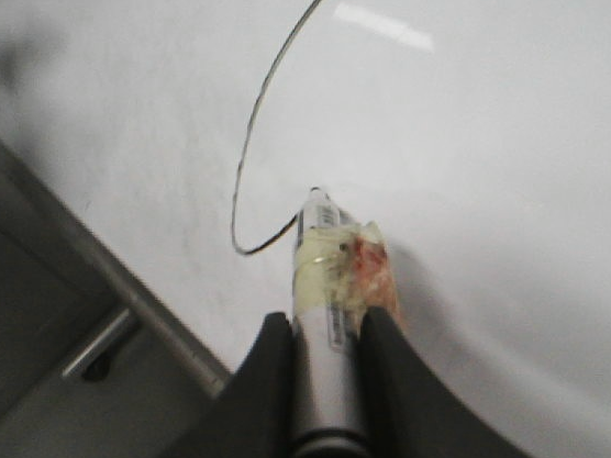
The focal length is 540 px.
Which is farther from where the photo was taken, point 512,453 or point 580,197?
point 580,197

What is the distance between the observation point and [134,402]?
1.307 meters

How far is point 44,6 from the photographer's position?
33.7 cm

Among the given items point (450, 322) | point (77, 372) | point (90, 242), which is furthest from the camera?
point (77, 372)

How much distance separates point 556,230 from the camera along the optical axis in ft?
0.482

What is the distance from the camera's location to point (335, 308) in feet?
0.365

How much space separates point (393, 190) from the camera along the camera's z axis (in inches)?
7.14

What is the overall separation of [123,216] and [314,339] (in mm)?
235

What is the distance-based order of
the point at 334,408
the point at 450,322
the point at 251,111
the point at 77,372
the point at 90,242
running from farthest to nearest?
the point at 77,372
the point at 90,242
the point at 251,111
the point at 450,322
the point at 334,408

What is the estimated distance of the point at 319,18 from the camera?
0.189 meters

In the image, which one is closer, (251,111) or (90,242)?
(251,111)

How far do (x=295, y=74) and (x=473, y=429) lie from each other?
15.7 centimetres

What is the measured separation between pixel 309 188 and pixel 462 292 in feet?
0.231

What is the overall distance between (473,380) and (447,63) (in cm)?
10.1

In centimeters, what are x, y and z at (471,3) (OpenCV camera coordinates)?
(4.7, -6.4, 15.0)

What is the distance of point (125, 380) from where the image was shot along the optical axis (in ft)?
4.414

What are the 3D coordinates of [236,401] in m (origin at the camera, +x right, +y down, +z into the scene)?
(-0.010, 0.025, 0.081)

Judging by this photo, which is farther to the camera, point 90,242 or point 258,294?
point 90,242

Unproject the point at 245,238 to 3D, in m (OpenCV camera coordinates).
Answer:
(-0.027, 0.004, 0.241)

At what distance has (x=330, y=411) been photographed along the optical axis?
0.088m

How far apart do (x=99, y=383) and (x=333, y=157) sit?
1.333m

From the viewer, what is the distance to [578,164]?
0.458 ft

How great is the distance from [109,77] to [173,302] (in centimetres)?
12.6
